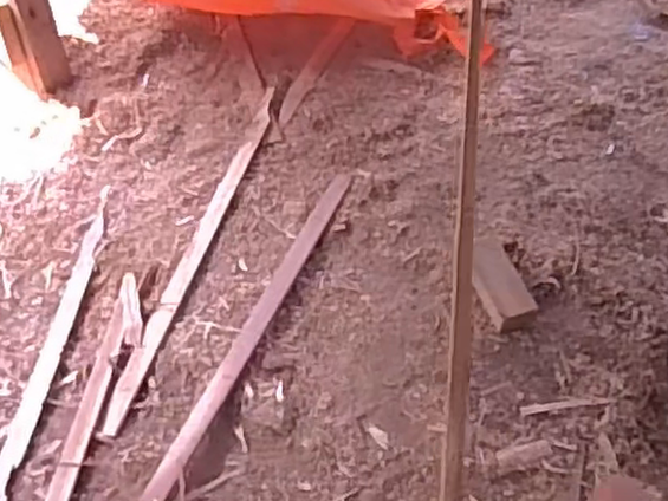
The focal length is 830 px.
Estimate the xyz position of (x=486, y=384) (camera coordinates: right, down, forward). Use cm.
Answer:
(15.6, 13.7, 84.6)

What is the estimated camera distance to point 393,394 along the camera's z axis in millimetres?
847

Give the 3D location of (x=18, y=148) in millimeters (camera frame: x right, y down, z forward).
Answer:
(-411, -133, 1086)

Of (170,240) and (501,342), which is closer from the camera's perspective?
(501,342)

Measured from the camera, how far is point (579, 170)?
102.6cm

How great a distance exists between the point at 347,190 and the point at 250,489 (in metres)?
0.388

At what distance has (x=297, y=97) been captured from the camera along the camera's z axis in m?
1.114

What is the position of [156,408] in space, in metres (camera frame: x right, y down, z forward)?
(-0.178, 0.159, 0.838)

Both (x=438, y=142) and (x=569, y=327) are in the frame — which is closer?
(x=569, y=327)

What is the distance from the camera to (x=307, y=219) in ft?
3.234

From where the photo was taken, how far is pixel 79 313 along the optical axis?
0.907 metres

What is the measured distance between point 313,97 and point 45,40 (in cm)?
34.7

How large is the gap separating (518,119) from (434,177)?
0.159 metres

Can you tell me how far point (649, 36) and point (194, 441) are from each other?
88.3 centimetres

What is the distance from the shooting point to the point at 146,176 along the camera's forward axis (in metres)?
1.030

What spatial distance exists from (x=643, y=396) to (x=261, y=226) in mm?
458

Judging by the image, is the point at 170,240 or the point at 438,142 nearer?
the point at 170,240

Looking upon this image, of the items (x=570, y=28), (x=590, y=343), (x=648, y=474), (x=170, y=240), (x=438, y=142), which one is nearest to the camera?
(x=648, y=474)

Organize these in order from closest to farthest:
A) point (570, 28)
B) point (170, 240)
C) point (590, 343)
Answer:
point (590, 343) < point (170, 240) < point (570, 28)

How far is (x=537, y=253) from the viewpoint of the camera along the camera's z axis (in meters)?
0.937

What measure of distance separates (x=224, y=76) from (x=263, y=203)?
0.234 m

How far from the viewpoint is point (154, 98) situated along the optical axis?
1096 millimetres

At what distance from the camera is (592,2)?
4.156ft
